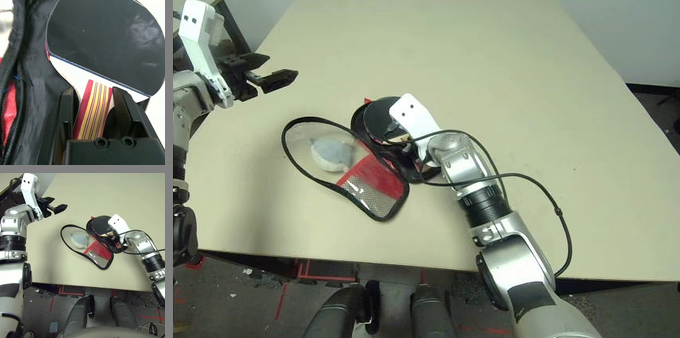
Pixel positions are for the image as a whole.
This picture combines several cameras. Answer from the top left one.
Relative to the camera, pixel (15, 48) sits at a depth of 133 millimeters.
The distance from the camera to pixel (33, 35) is 148 millimeters.
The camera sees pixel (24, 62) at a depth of 141 millimeters.
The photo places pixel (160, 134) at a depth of 154 millimeters.
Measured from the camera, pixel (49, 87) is 139 millimeters away.
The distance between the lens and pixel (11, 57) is 130 millimeters.
